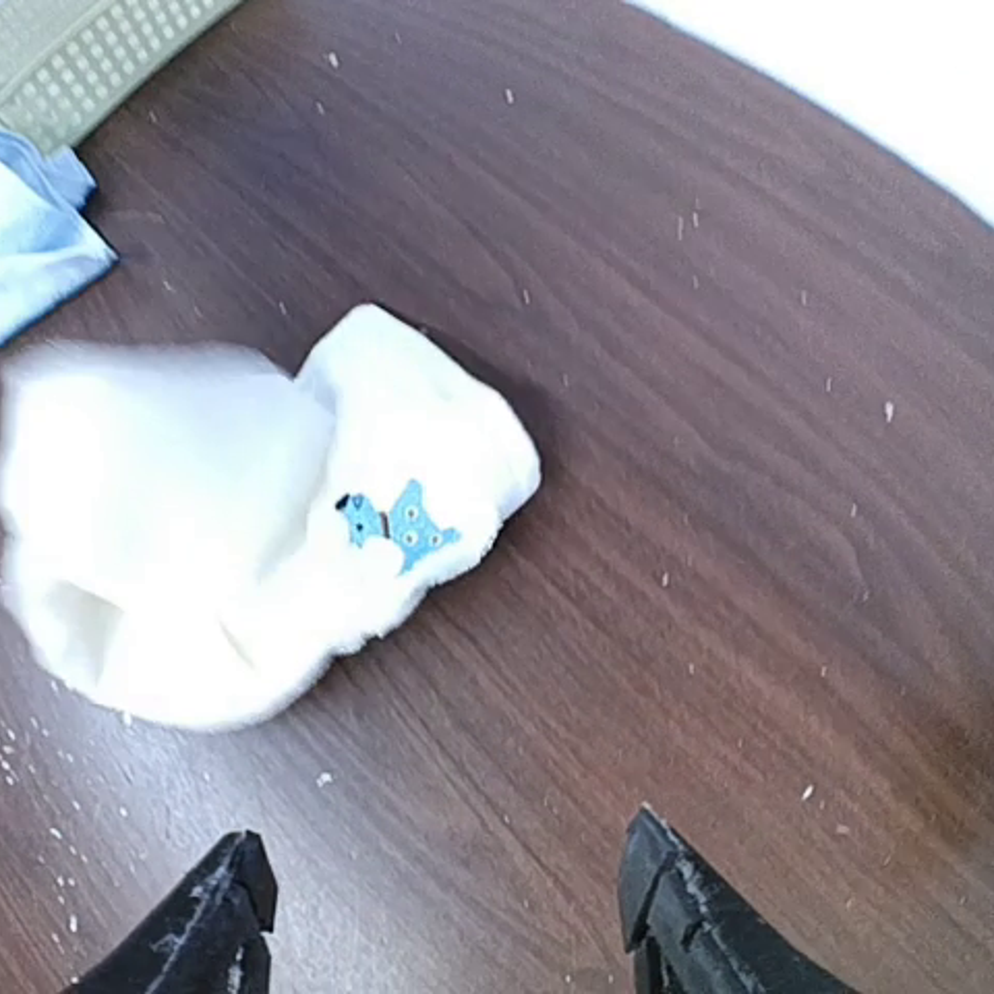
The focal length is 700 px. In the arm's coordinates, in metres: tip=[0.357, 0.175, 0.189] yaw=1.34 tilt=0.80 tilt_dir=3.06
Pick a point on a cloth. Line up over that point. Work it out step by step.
Cloth: at (9, 201)
Spot straight below the gripper: (520, 797)
Error right in the picture: about -0.281 m
Error up in the picture: about 0.316 m
Picture right, in the arm's axes = (cos(yaw), sin(yaw)) = (cos(1.34), sin(1.34)) = (0.229, 0.973)
Picture up, in the arm's axes = (-sin(yaw), cos(yaw)) = (-0.973, 0.229)
Move = error right * picture right + error up * picture up = -0.281 * (0.229, 0.973) + 0.316 * (-0.973, 0.229) = (-0.372, -0.201) m
New position = tip + move = (0.357, 0.175) + (-0.372, -0.201) = (-0.015, -0.026) m
Distance to move = sqrt((-0.372)^2 + (-0.201)^2) = 0.423 m
Lined up to begin with (within 0.02 m)? 0.423 >= 0.02, so no
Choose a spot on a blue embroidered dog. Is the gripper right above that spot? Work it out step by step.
Blue embroidered dog: at (406, 527)
Spot straight below the gripper: (520, 797)
Error right in the picture: about -0.037 m
Error up in the picture: about 0.103 m
Picture right, in the arm's axes = (cos(yaw), sin(yaw)) = (cos(1.34), sin(1.34)) = (0.229, 0.973)
Picture up, in the arm's axes = (-sin(yaw), cos(yaw)) = (-0.973, 0.229)
Move = error right * picture right + error up * picture up = -0.037 * (0.229, 0.973) + 0.103 * (-0.973, 0.229) = (-0.109, -0.012) m
New position = tip + move = (0.357, 0.175) + (-0.109, -0.012) = (0.248, 0.163) m
Distance to move = sqrt((-0.109)^2 + (-0.012)^2) = 0.110 m
Lined up (within 0.02 m)? 0.110 >= 0.02, so no
